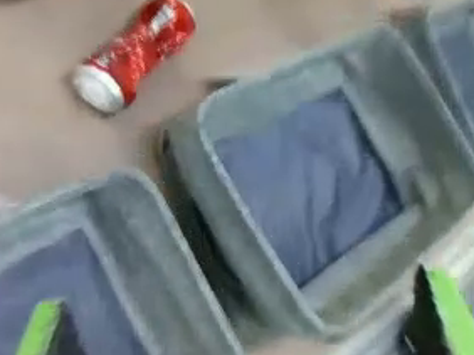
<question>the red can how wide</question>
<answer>Roughly 4 centimetres</answer>
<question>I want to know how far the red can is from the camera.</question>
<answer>Roughly 48 centimetres</answer>
